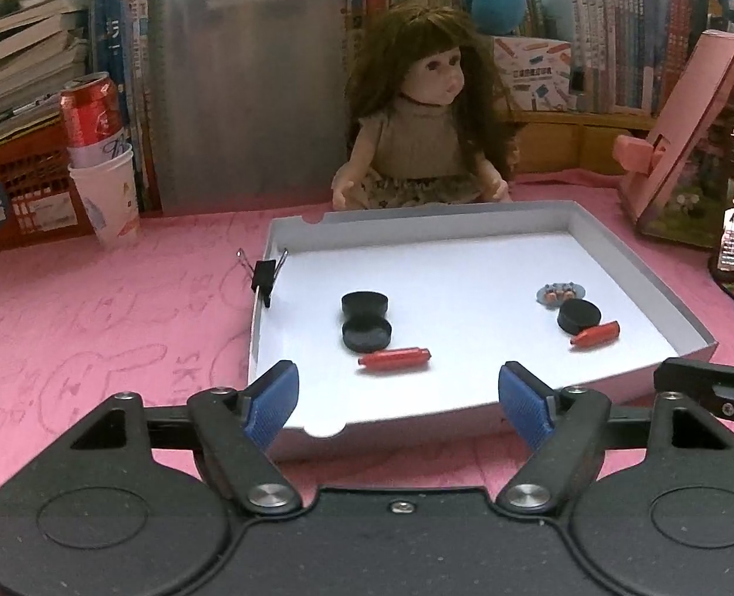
Query: Which lies at the greater depth: the spot at pixel column 288, row 443 or the spot at pixel column 597, row 205?
[A] the spot at pixel column 288, row 443 [B] the spot at pixel column 597, row 205
Result: B
Query: Which of these is closer to the viewer: the spot at pixel column 125, row 327 or the spot at pixel column 163, row 257?
[A] the spot at pixel column 125, row 327 [B] the spot at pixel column 163, row 257
Result: A
Query: Tell me the distance from the viewpoint to the spot at pixel column 102, row 61.
[A] 0.942 m [B] 0.592 m [C] 0.234 m [D] 0.372 m
Result: D
Query: The spot at pixel column 70, row 311: less than 0.5 m from camera?
[A] Yes [B] No
Result: A
